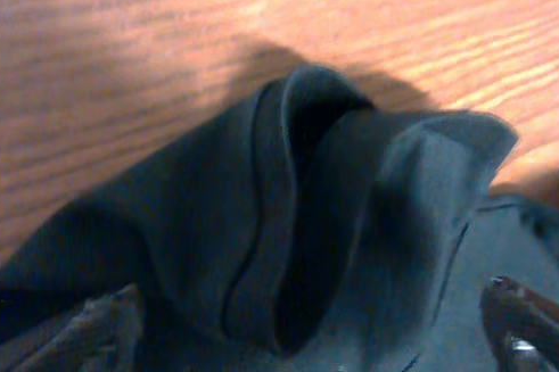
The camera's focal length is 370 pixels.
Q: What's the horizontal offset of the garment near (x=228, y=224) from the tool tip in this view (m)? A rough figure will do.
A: left 0.02
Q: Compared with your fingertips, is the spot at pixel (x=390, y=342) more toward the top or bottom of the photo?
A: bottom
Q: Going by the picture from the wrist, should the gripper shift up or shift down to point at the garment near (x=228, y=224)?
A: up
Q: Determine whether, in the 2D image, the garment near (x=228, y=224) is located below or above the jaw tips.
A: above
